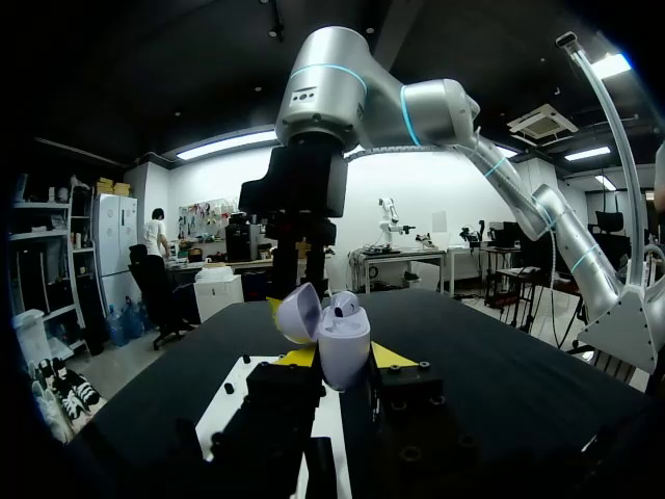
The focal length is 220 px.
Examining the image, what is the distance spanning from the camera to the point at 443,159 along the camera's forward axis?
10.331 ft

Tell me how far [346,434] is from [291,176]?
25.3 centimetres

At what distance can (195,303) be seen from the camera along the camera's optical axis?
199.2 cm

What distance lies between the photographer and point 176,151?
235.1cm

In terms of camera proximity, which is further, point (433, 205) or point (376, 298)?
point (433, 205)

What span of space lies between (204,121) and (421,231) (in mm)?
3830

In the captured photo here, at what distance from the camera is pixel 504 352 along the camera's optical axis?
26.3cm

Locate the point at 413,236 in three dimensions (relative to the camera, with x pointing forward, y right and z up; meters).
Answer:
(2.886, 0.888, 0.345)

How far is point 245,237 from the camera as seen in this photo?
8.234 feet

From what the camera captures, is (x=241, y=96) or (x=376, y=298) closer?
(x=376, y=298)

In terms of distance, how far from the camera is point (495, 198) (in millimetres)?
3249

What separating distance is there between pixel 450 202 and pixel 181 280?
14.722 feet

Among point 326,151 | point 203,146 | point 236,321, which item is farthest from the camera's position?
point 203,146

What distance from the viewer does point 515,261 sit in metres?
2.683

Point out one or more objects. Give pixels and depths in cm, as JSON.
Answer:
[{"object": "case", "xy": [343, 348], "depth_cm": 9.5}]

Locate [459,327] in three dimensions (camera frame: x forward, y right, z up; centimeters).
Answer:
(39.0, 22.7, -13.4)

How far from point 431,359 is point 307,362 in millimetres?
275

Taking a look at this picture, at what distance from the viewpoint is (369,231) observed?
3113mm
